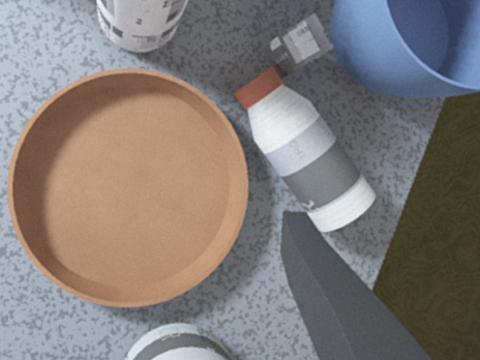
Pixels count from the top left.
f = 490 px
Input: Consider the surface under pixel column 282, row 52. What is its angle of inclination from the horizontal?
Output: 90°
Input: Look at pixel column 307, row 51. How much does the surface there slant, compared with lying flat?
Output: 1°
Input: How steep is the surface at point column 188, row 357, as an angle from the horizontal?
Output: 90°
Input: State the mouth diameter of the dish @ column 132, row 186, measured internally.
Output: 14.1 centimetres
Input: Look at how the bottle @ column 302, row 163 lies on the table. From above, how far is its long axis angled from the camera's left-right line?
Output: 53°
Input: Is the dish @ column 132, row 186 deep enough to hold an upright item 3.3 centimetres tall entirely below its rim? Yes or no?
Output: No
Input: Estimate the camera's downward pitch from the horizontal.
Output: 76°
